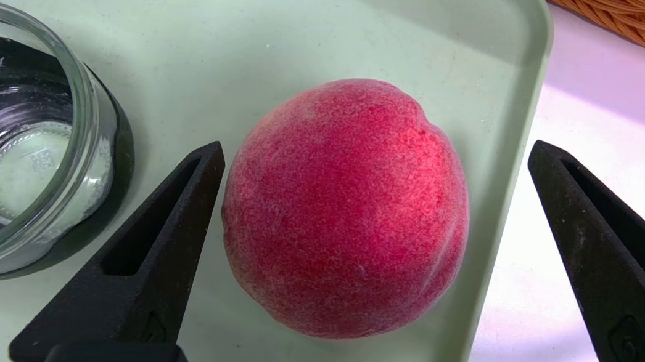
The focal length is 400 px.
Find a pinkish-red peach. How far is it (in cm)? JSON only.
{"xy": [346, 204], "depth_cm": 8.5}
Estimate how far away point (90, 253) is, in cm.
14.1
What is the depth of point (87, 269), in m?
0.073
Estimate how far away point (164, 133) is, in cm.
15.7
